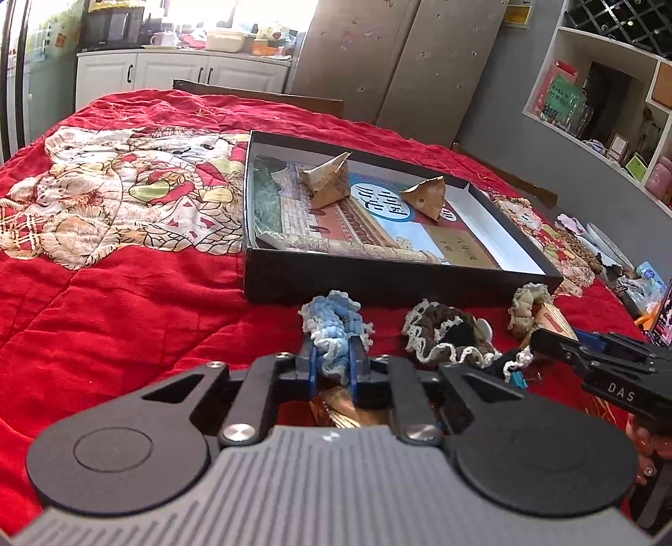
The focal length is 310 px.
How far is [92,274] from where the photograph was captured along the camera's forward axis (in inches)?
6.31

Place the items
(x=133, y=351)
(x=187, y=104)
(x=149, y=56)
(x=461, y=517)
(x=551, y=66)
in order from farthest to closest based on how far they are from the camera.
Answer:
(x=149, y=56)
(x=551, y=66)
(x=187, y=104)
(x=133, y=351)
(x=461, y=517)

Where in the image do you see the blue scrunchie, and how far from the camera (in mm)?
[336, 332], 138 mm

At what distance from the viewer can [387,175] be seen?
1.276 feet

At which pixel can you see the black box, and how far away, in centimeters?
(378, 286), 20.3 centimeters

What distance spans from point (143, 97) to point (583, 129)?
156.1 cm

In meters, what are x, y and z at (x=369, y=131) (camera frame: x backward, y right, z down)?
(-0.596, 0.076, -0.277)

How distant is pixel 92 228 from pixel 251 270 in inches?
5.72

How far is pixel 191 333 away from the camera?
15.8 cm

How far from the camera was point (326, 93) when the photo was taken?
128.6 centimetres

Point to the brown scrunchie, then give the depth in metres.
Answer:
(445,336), 0.186 metres

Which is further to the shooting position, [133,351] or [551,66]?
[551,66]

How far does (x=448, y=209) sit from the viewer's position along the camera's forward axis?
388mm

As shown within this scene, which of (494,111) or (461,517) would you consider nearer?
(461,517)

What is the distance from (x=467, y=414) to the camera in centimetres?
6.5

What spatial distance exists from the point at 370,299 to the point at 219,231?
12.6cm

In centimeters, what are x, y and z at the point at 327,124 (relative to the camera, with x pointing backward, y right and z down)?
(-56.8, -0.9, -27.9)

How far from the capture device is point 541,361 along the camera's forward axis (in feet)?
0.721

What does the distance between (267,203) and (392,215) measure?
5.27 inches

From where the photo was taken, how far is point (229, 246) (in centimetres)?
22.3
